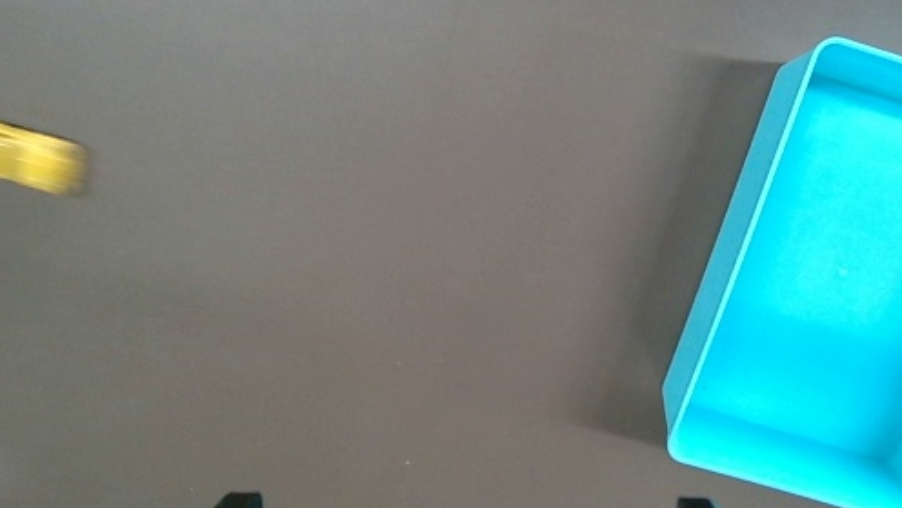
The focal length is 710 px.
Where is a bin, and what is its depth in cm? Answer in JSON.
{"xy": [724, 288], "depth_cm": 49.6}
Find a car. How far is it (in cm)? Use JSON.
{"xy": [13, 153], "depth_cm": 59.9}
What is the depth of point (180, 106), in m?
0.589
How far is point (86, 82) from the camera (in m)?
0.588
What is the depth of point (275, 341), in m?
0.630
